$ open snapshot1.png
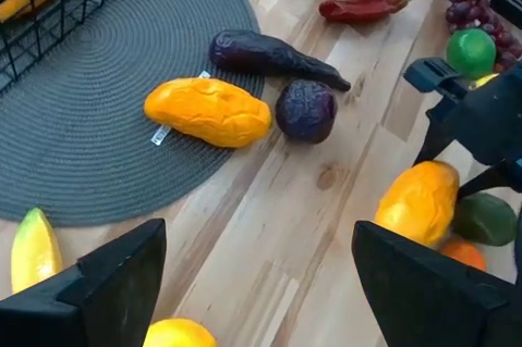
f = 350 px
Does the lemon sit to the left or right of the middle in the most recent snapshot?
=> Left.
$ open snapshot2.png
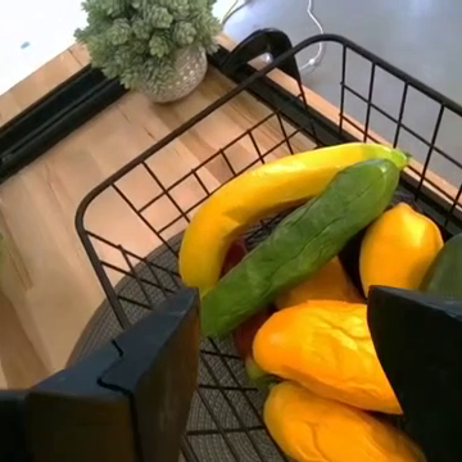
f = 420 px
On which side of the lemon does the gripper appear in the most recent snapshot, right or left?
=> Left.
